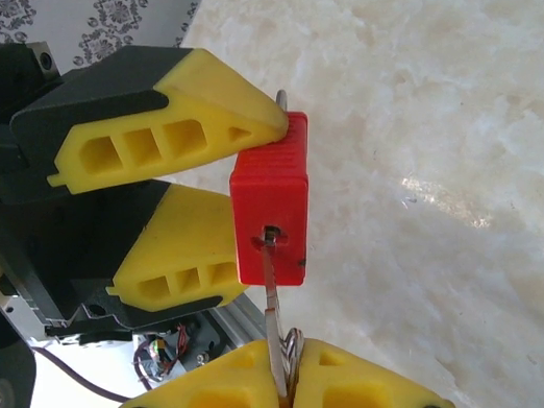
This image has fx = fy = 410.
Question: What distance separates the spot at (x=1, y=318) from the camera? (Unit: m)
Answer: 0.116

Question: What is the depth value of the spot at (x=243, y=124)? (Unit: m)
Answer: 0.115

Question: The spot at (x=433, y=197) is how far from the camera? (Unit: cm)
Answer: 32.2

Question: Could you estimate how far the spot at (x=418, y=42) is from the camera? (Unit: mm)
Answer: 352

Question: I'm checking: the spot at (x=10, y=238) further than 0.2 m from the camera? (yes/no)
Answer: No.

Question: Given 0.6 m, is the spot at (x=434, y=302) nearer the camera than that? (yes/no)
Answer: Yes.

